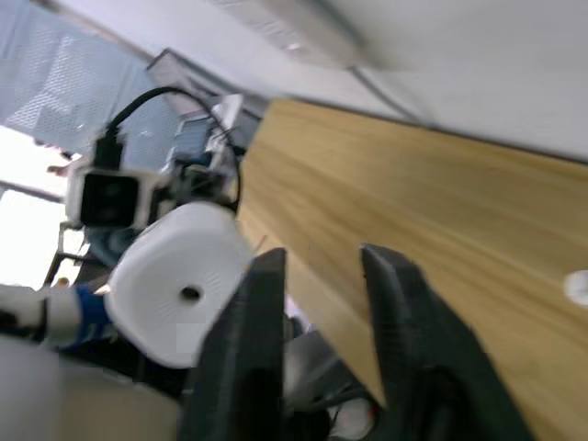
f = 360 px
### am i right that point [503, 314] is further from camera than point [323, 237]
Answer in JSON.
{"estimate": false}

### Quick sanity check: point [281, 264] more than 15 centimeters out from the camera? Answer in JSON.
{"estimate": false}

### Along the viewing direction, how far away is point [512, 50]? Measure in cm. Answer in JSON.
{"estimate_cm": 21.0}

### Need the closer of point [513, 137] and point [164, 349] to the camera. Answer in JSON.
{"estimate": "point [164, 349]"}

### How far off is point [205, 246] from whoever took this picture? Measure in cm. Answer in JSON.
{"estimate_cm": 14.1}

